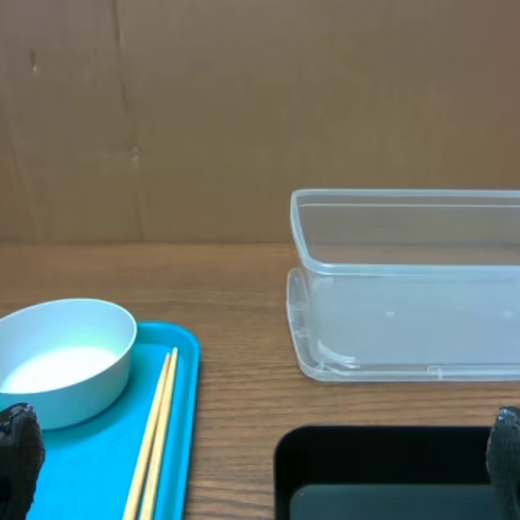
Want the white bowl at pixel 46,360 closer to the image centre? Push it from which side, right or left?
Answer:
Left
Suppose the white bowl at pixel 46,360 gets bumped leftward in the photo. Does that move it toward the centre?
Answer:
No
